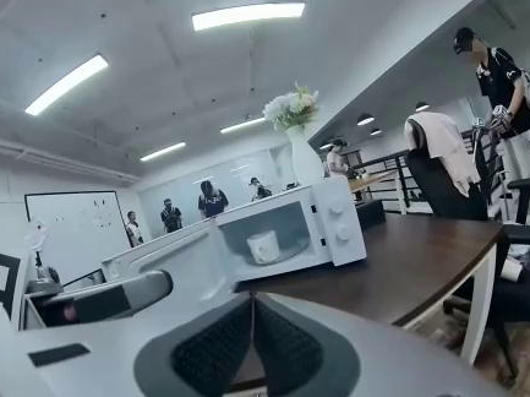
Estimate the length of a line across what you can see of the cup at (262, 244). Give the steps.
Actual span ≈ 10.1 cm
Edge pixels: (260, 234), (268, 263)
Apparent span = √((268 − 260)² + (263 − 234)²) = 30 px
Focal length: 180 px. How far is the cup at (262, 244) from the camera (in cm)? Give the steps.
Distance from the camera = focal length × actual span ÷ apparent span = 180 × 10.1 ÷ 30 = 60.6 cm
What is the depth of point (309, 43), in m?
3.069
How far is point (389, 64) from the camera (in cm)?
190.8
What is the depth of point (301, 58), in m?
3.526
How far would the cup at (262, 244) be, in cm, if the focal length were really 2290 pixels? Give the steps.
Distance from the camera = focal length × actual span ÷ apparent span = 2290 × 10.1 ÷ 30 = 771.0 cm
